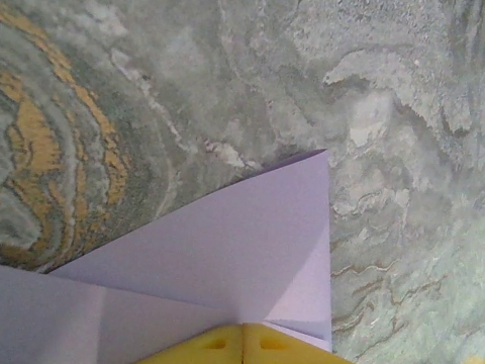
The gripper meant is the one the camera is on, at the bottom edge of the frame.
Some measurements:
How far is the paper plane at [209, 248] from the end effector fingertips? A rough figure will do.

The gap is 0.03m.

